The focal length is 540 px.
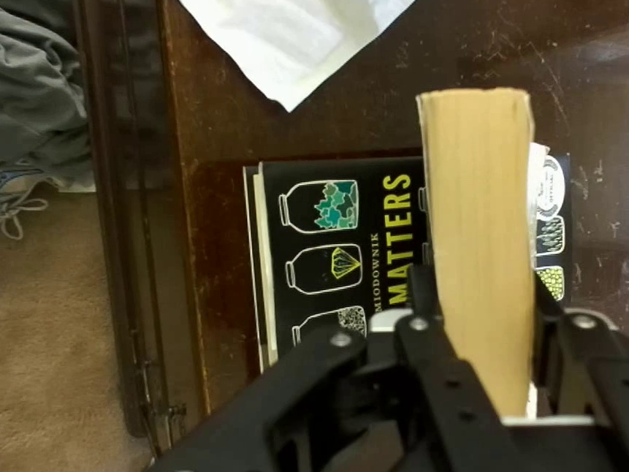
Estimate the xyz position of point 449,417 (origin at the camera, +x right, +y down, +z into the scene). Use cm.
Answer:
(2.2, 3.0, 8.7)

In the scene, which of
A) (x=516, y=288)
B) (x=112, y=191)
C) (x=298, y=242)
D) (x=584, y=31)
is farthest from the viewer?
(x=112, y=191)

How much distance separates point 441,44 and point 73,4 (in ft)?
2.326

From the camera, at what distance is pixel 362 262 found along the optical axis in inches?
11.30

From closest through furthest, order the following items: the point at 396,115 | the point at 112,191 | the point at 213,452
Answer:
1. the point at 213,452
2. the point at 396,115
3. the point at 112,191

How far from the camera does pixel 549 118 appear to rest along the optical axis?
37.7cm

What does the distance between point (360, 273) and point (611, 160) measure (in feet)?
0.857

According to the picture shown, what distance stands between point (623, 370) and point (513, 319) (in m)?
0.040

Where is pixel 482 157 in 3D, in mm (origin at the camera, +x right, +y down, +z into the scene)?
(43, -20, 132)

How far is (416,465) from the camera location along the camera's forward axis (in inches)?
3.35

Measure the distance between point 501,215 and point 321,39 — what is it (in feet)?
0.640

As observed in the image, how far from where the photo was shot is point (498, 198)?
0.132 meters

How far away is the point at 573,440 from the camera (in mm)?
87

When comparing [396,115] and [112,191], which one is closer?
[396,115]

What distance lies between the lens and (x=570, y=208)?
0.357 meters

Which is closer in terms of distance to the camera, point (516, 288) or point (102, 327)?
point (516, 288)

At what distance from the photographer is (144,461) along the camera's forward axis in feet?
3.514

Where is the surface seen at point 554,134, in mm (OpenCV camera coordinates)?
(178, -75, 380)

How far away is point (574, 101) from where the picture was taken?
0.387 m

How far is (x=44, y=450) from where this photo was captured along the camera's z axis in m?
1.003

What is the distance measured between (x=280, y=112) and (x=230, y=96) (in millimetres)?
27

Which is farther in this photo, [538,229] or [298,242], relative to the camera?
[538,229]

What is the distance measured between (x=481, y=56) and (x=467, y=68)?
0.60 inches
